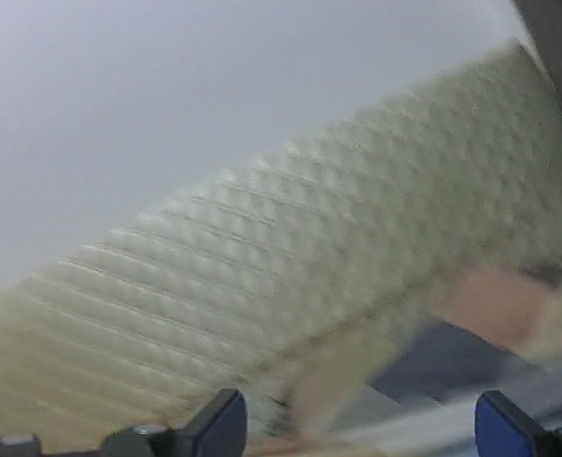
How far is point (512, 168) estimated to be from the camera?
4.073 ft

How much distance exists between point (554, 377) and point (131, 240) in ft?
2.789

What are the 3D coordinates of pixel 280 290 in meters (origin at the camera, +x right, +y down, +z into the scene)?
(-0.002, 0.122, 1.213)

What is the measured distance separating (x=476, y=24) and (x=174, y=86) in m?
0.742

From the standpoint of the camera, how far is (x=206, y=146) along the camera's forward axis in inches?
52.58

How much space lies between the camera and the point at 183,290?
48.01 inches

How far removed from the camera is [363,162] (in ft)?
4.044

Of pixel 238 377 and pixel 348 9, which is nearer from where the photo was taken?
pixel 238 377

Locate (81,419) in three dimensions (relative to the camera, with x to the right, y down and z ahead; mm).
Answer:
(-428, 392, 1187)

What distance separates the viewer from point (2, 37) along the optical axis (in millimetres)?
1323

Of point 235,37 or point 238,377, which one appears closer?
point 238,377

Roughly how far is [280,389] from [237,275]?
0.245 metres

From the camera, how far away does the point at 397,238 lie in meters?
1.220

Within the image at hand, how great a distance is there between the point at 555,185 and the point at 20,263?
1.212 meters

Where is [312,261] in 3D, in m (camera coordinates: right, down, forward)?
(0.062, 0.065, 1.216)

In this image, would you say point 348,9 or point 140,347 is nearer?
point 140,347

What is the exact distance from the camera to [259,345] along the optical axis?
120.7 centimetres

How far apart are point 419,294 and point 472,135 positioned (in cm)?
35.8

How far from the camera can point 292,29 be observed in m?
1.362

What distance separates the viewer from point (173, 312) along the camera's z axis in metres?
1.216

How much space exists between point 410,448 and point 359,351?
488 millimetres
